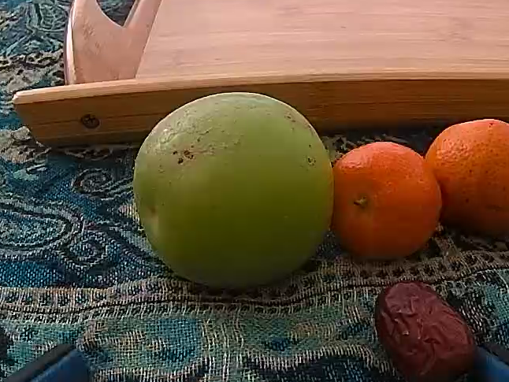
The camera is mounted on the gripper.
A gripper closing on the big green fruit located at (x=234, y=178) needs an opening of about 54 mm.
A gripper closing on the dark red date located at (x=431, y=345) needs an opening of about 21 mm.
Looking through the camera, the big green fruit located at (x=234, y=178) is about 148 mm away.
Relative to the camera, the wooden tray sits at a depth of 314 mm.
